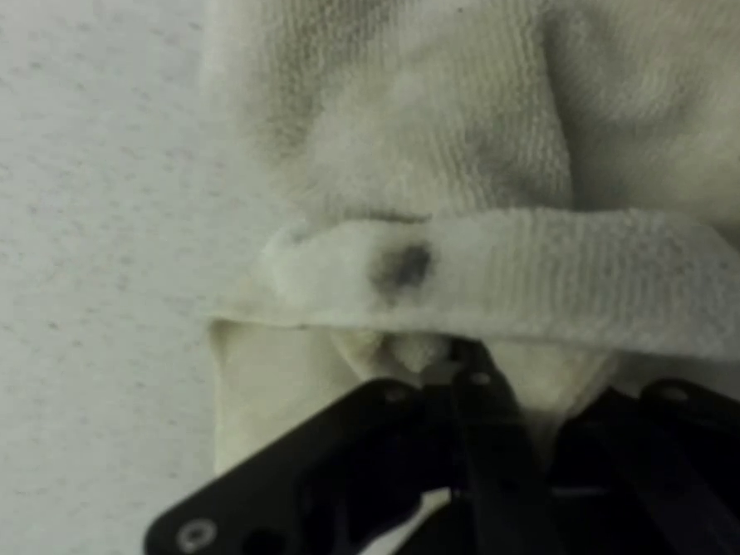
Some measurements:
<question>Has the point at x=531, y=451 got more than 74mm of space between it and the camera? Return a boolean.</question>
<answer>True</answer>
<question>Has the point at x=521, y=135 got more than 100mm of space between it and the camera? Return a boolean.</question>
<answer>True</answer>
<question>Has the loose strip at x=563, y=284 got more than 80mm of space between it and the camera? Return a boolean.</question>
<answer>True</answer>
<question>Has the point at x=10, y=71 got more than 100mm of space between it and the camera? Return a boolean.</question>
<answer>True</answer>
